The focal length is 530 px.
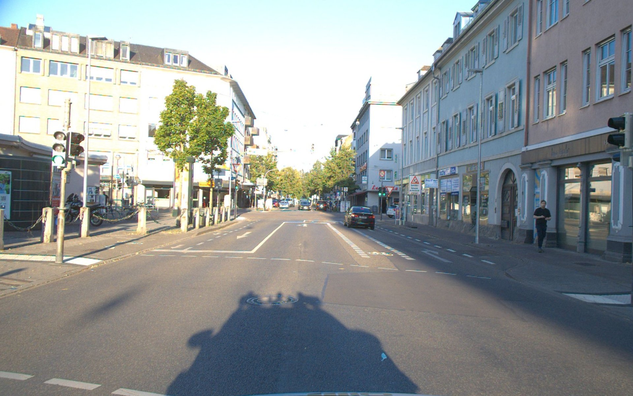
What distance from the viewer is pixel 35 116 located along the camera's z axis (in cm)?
5947

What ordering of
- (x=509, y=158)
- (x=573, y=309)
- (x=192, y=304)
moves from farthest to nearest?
(x=509, y=158), (x=573, y=309), (x=192, y=304)

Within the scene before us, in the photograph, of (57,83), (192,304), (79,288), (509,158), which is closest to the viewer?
(192,304)

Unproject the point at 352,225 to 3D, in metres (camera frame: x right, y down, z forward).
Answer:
(2.02, 1.94, 35.22)

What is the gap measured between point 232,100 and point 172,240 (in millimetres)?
52108

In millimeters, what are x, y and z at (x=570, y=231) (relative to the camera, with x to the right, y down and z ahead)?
(9509, 1332, 20370)

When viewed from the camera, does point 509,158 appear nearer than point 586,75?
No

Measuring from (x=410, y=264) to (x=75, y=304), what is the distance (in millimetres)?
8489

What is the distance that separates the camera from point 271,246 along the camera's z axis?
700 inches

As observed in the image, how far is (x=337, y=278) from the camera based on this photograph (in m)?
10.3

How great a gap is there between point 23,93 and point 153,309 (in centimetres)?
6154

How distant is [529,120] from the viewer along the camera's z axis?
22720 millimetres

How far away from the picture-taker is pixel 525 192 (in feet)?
75.2

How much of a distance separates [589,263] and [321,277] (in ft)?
29.4

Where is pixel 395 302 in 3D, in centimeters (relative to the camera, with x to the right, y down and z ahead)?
(112, 156, 805)

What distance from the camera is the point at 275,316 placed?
709 cm

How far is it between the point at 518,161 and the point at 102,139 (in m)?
52.0

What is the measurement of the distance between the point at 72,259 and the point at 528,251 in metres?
14.6

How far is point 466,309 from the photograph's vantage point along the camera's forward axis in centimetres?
787

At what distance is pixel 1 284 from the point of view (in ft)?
31.6

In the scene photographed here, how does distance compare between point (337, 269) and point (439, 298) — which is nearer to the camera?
point (439, 298)

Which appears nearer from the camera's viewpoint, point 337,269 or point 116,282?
point 116,282

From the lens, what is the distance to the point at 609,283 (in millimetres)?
11294
